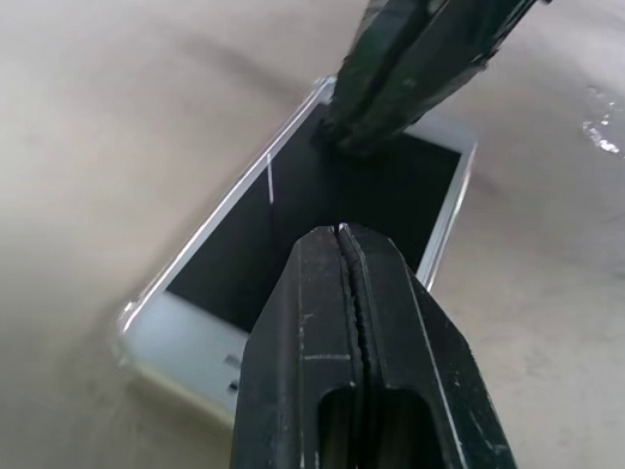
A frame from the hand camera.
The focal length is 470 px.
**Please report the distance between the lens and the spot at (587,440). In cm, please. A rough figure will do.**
Roughly 12 centimetres from the viewpoint.

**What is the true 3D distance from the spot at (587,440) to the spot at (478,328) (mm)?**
Around 36 millimetres.

